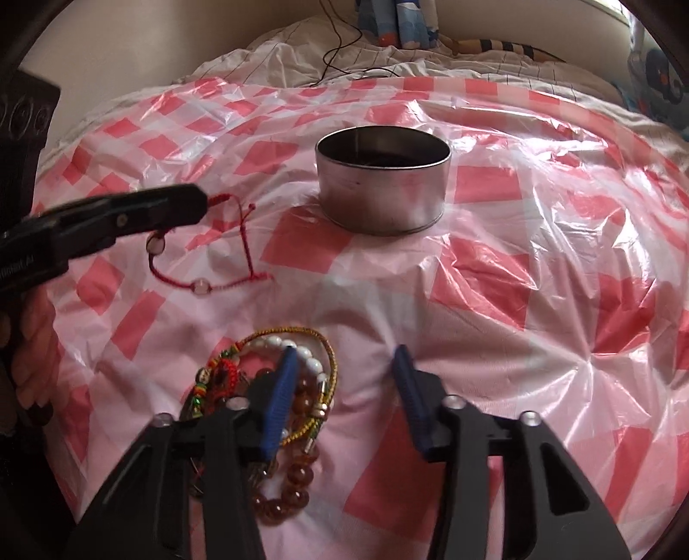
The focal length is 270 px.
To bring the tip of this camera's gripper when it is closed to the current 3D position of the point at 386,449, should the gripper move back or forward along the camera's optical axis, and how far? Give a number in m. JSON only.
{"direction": "back", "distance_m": 0.032}

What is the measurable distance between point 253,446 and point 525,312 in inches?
5.42

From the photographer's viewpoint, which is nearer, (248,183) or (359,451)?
(359,451)

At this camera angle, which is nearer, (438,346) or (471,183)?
(438,346)

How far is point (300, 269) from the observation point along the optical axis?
0.511ft

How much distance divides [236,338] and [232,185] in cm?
16.9

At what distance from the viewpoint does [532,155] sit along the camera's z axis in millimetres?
210

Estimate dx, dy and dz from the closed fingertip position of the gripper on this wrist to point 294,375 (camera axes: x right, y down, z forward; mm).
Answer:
(-23, 0, -23)

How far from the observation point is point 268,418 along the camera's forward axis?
7.3cm

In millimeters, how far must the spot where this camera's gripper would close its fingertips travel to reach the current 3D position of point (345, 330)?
16

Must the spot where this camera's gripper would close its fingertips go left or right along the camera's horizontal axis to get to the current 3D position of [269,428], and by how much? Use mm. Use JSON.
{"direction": "left", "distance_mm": 24}

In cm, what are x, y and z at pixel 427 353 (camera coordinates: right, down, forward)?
(3.8, 2.9, 11.6)

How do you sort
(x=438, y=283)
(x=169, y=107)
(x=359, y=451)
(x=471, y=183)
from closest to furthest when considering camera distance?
(x=359, y=451), (x=438, y=283), (x=471, y=183), (x=169, y=107)

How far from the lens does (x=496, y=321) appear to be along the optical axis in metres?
0.114

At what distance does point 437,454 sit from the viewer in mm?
63

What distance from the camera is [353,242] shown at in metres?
0.163

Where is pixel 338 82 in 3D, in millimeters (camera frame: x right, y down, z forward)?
(-18, -474, 472)

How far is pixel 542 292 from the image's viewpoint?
11.9 centimetres

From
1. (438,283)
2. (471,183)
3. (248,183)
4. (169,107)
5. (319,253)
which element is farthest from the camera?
(169,107)

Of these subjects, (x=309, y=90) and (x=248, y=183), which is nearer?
(x=248, y=183)

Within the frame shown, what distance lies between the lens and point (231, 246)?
18.6cm

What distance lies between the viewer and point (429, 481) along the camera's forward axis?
8.2cm

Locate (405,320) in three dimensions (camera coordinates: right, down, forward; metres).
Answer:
(0.028, 0.015, 0.124)

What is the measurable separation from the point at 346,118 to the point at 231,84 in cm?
40.4

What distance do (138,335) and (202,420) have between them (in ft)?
0.425

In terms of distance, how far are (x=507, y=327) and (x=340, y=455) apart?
0.322 feet

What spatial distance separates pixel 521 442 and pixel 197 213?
150 mm
